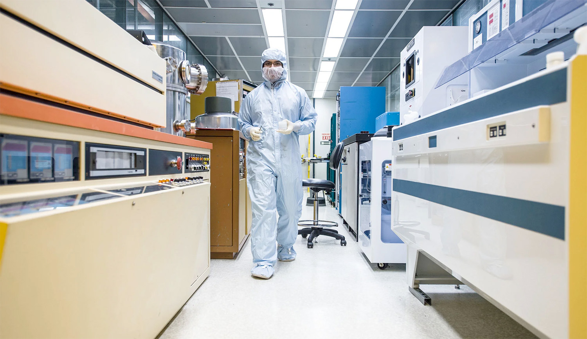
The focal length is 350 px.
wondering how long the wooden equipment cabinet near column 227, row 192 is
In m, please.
Somewhere around 1.02m.

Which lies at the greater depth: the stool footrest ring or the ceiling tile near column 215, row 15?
The ceiling tile.

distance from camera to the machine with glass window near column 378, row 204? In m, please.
Approximately 2.54m.

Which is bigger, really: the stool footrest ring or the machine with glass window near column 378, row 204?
It's the machine with glass window.

